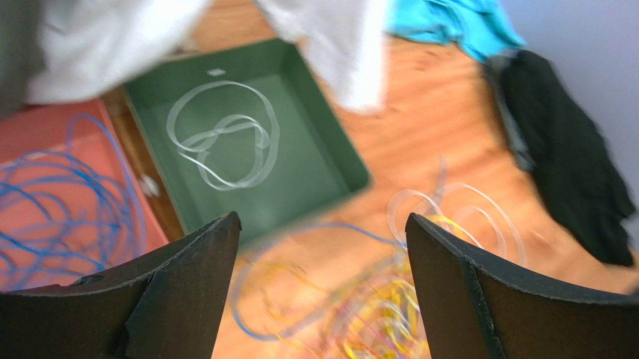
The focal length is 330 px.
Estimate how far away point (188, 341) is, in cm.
9.4
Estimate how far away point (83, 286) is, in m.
0.066
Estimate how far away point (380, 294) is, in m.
0.353
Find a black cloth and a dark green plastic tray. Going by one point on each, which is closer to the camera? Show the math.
Black cloth: at (580, 183), depth ≈ 45.9 cm
Dark green plastic tray: at (318, 176), depth ≈ 38.1 cm
Compare the depths: 38.1 < 45.9
Answer: dark green plastic tray
